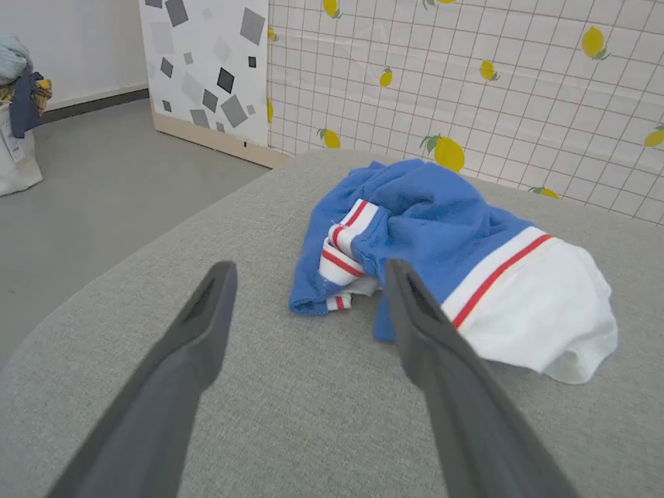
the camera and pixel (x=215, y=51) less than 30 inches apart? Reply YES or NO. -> NO
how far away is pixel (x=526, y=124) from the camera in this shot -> 899 millimetres
